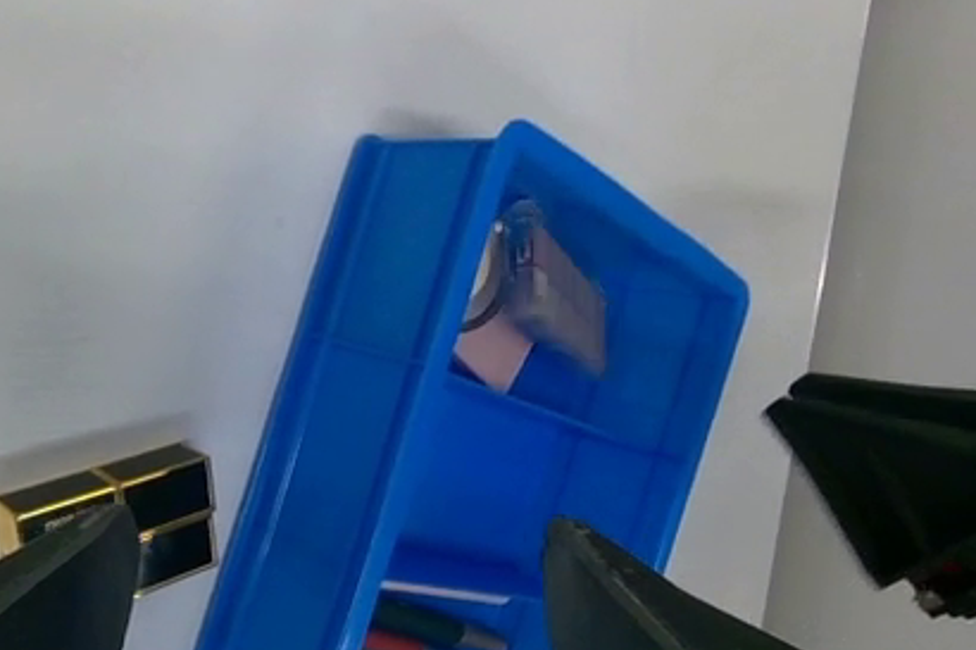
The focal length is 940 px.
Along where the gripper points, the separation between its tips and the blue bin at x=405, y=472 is 11cm.
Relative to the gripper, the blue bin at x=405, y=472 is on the right.
